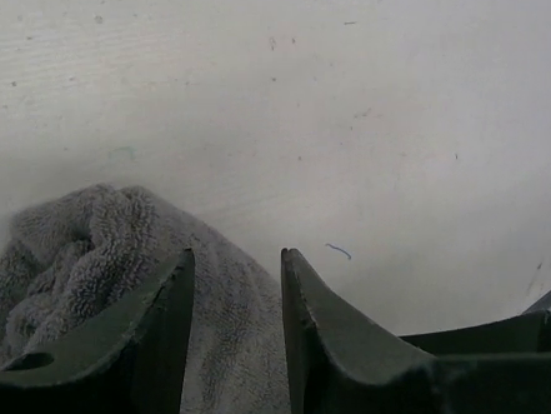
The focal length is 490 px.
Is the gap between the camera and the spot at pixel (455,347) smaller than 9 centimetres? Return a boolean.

False

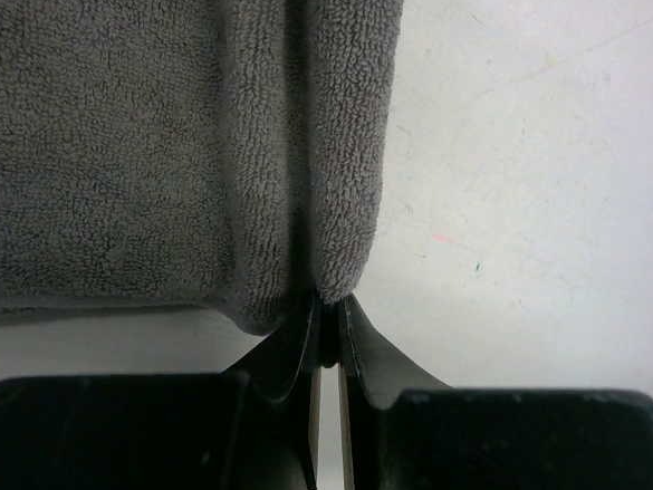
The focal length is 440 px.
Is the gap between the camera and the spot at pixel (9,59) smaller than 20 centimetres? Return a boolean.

True

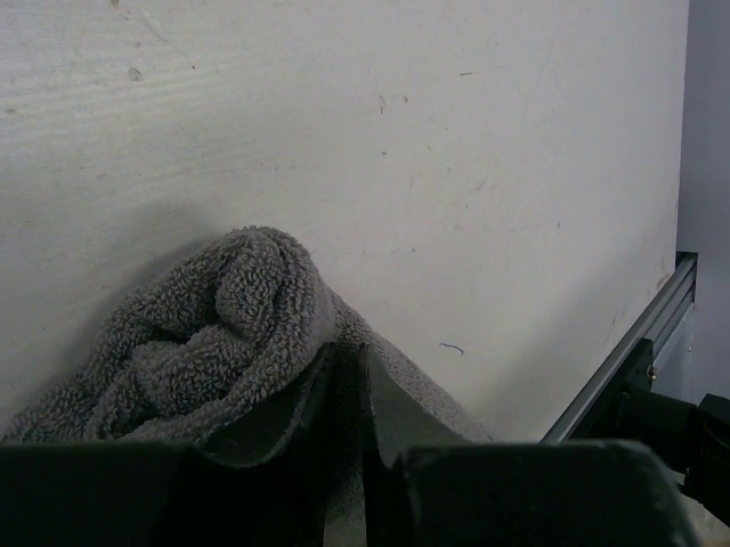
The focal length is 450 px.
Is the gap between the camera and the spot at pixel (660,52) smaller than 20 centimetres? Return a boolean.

False

